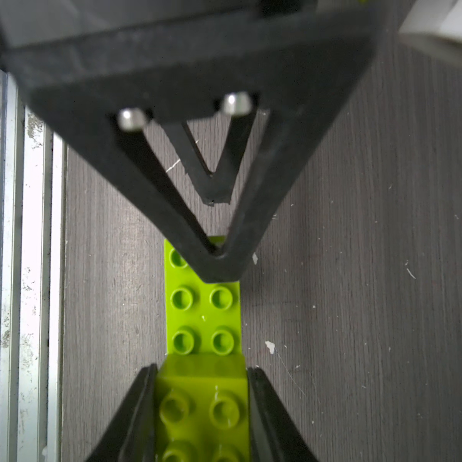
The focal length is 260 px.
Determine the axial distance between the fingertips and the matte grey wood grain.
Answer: About 114 millimeters.
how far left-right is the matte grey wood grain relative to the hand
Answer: 172 millimeters to the right.
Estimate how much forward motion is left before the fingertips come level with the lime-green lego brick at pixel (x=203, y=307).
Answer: About 18 millimeters.
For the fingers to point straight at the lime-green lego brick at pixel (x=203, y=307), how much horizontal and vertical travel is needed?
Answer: 3 millimeters to the left; 17 millimeters up.
